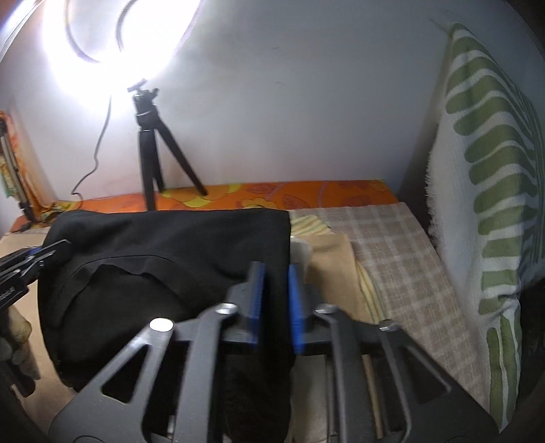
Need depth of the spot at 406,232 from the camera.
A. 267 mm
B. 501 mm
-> A
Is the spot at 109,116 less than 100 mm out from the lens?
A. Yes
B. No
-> B
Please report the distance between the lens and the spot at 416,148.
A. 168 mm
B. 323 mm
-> B
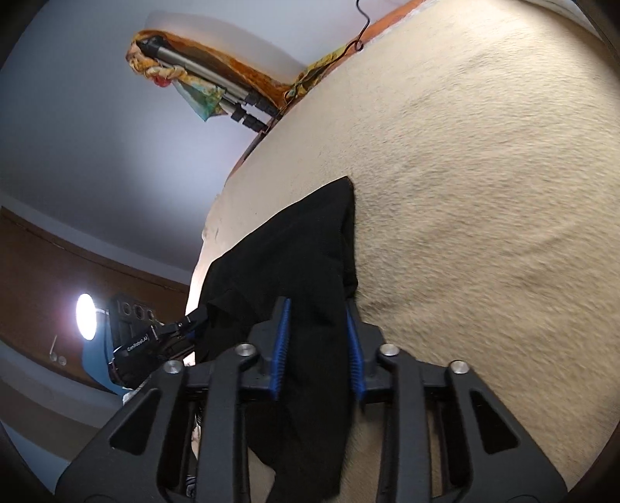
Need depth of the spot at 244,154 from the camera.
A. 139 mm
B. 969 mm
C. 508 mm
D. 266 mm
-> C
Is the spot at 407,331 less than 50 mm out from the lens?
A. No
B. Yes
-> A
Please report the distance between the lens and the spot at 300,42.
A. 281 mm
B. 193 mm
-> A
